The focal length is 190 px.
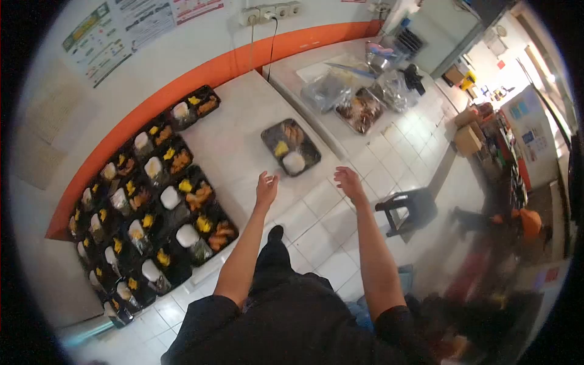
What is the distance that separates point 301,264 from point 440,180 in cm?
206.5

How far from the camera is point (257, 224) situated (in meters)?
0.51

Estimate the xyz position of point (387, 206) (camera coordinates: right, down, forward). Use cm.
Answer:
(88.5, 27.5, 167.4)

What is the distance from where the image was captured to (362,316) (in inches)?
14.16

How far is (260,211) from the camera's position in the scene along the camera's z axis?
0.53 m

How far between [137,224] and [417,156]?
8.805 ft

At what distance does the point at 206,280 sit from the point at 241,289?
1.002ft

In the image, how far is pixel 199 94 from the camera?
0.75 m

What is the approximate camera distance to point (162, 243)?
22.04 inches

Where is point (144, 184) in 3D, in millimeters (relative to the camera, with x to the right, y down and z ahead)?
(-642, 26, 595)

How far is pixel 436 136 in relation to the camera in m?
2.27

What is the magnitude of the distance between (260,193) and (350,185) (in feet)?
0.90

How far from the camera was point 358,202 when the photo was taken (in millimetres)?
505

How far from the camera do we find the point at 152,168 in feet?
2.01

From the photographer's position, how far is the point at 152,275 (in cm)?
49.7

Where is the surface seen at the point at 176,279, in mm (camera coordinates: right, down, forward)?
(-477, 405, 548)

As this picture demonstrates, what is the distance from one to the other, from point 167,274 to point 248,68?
1113 millimetres

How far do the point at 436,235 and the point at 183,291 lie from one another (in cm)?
233.7
